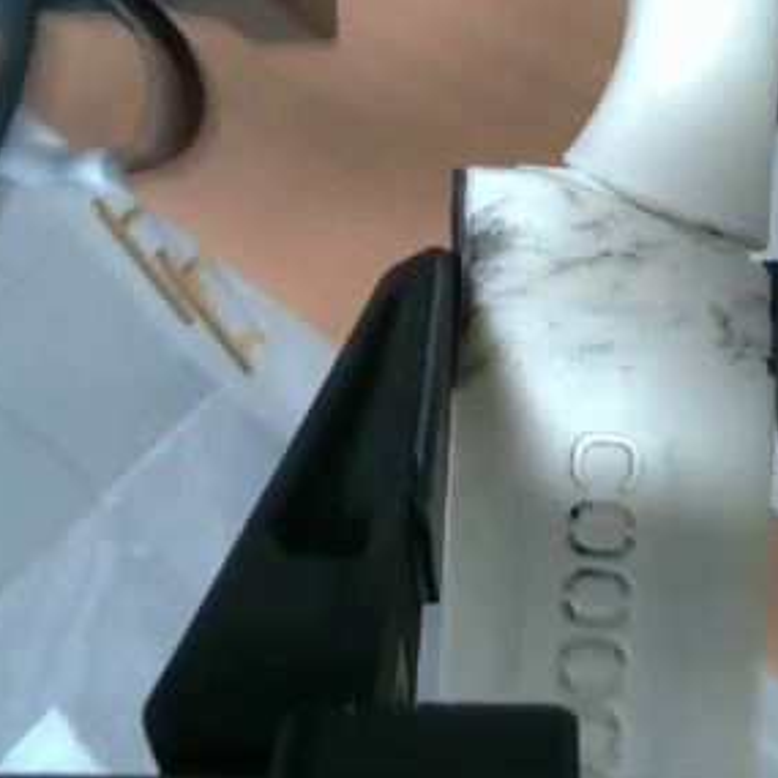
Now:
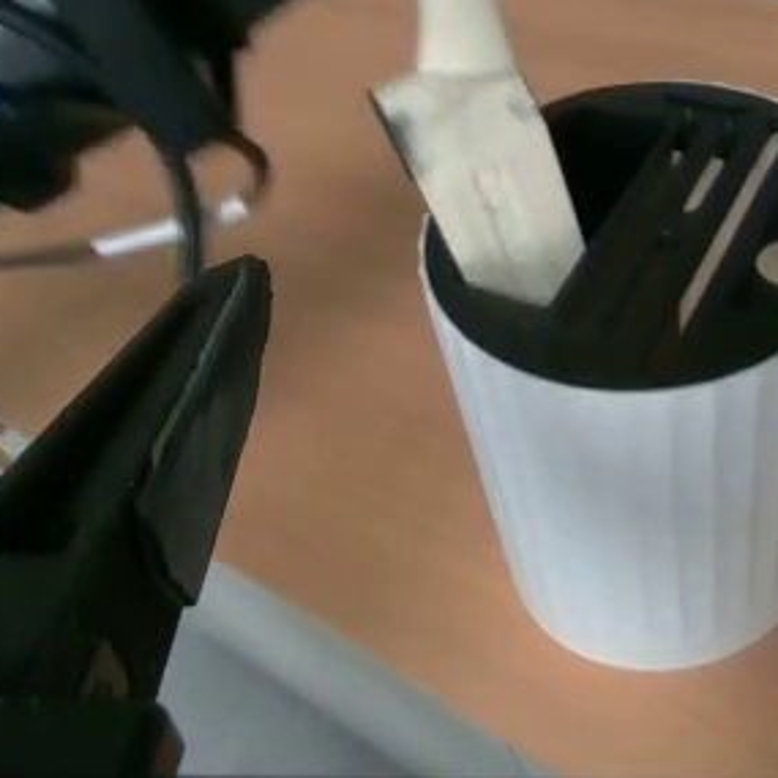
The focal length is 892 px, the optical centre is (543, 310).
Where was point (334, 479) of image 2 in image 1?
hidden
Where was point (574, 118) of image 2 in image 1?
out of view
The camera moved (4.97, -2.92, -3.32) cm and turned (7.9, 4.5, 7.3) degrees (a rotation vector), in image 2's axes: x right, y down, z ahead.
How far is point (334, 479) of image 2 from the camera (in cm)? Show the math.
Same point in image 1: hidden, so can't triangulate
Depth ≈ 50.5 cm
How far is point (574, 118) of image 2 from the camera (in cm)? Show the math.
Same point in image 1: out of view, so can't triangulate
Depth ≈ 33.9 cm
